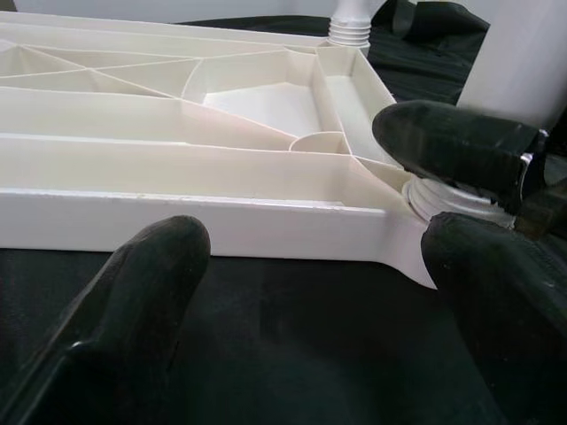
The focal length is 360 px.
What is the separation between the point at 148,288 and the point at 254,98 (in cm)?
24.6

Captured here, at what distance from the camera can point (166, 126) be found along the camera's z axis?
0.690ft

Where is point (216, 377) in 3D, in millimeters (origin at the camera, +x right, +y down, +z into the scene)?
(-23, 54, 116)

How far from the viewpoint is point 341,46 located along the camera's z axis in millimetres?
347

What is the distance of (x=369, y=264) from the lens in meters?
0.155

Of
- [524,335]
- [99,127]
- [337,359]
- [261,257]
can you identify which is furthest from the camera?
[99,127]

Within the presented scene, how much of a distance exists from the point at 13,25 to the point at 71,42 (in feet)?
0.162

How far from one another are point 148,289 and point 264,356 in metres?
0.071

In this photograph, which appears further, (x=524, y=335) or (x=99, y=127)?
(x=99, y=127)

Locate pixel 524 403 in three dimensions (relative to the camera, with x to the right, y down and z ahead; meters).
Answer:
(0.042, 0.034, 0.063)

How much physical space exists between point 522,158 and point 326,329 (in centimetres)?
8.5

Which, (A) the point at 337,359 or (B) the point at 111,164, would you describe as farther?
(B) the point at 111,164

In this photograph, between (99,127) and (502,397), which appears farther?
(99,127)

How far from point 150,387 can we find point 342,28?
364 millimetres

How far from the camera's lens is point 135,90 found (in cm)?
22.2

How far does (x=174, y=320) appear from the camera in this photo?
0.075m

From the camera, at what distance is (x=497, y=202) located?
0.108 meters

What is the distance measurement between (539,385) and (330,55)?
0.334 metres

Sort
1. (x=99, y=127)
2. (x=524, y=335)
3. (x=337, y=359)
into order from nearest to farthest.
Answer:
1. (x=524, y=335)
2. (x=337, y=359)
3. (x=99, y=127)

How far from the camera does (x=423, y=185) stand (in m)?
0.129

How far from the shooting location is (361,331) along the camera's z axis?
13.3cm

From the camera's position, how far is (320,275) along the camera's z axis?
0.151 metres

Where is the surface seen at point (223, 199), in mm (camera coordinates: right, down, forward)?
(-24, -5, 133)
